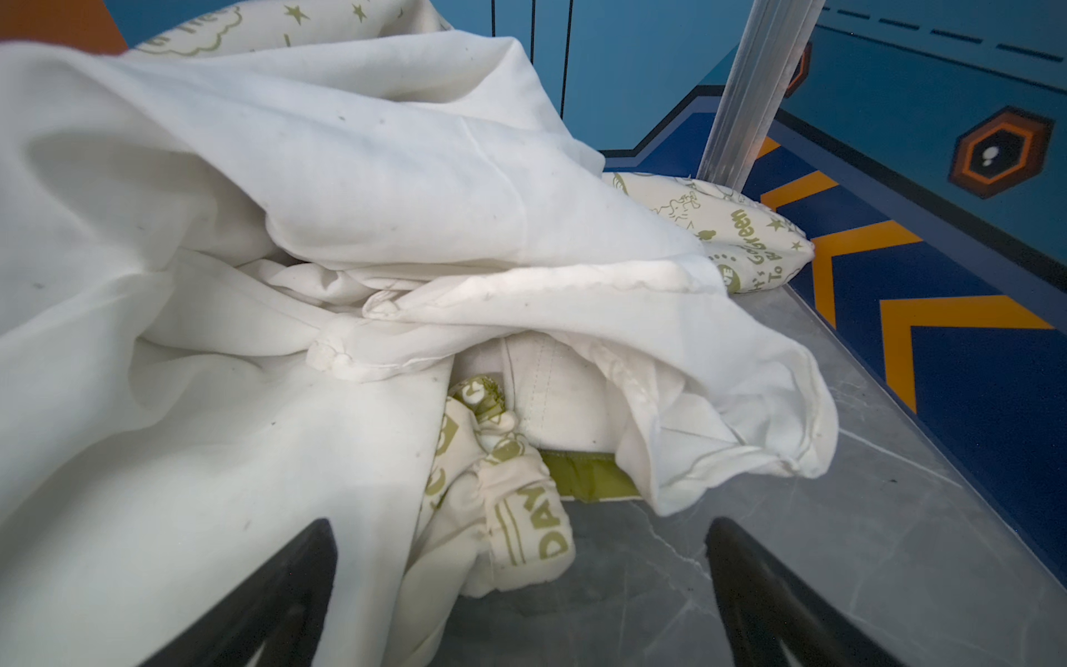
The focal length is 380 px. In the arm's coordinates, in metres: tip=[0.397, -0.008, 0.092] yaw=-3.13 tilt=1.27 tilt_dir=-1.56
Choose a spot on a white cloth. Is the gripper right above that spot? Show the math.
White cloth: pixel (375, 154)
Where the gripper would land: (516, 552)
Gap right in the picture ≈ -0.039 m
Gap up in the picture ≈ 0.069 m
Picture right, in the arm's axes = (cos(yaw), sin(yaw)) = (cos(-3.13), sin(-3.13)) = (-1.000, -0.012)
Picture up, in the arm's axes = (-sin(yaw), cos(yaw)) = (0.012, -1.000)
Move = gap right × picture right + gap up × picture up = -0.039 × (-1.000, -0.012) + 0.069 × (0.012, -1.000) = (0.040, -0.069) m
New position = tip + move = (0.397, -0.008) + (0.040, -0.069) = (0.437, -0.077) m
Distance to move = √(0.040² + (-0.069)²) = 0.080 m
Lined up (within 0.02 m)? 0.080 ≥ 0.02, so no
